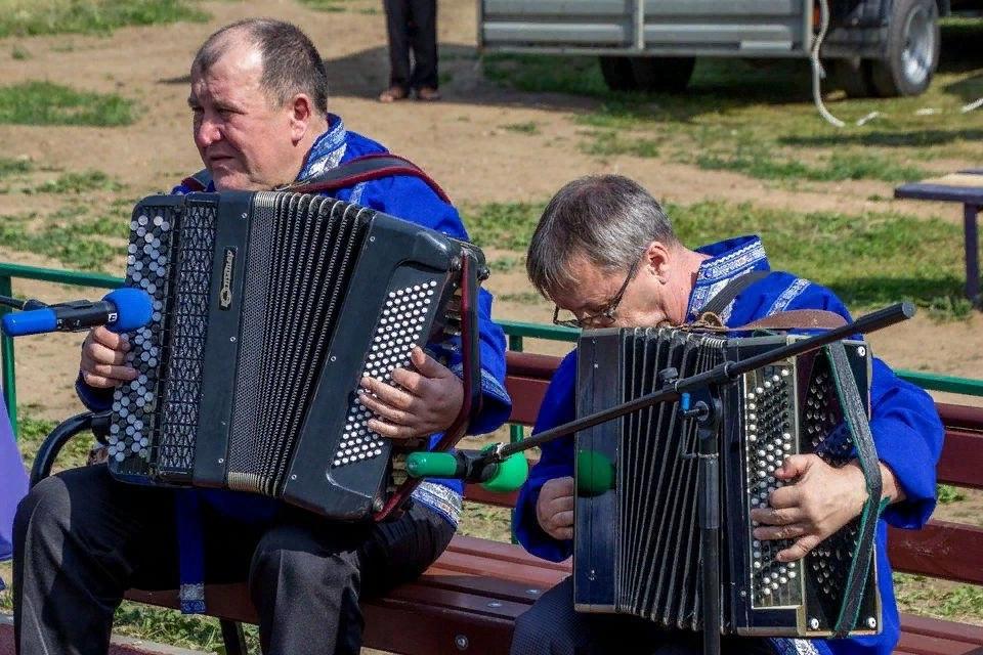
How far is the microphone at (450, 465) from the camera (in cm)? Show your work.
Edges: (405, 467), (528, 467)
True size across the view ≈ 19.9 cm
Size in pixels = 528 - 405 = 123 px
Focal length ≈ 2680 px
Distance from the camera = focal length · true size / size in pixels = 2680 · 19.9 / 123 = 433.6 cm
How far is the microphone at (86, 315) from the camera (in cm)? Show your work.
Edges: (0, 319), (153, 314)
True size across the view ≈ 28.0 cm
Size in pixels = √((153 - 0)² + (319 - 314)²) = 153 px
Distance from the camera = focal length · true size / size in pixels = 2680 · 28.0 / 153 = 490.5 cm
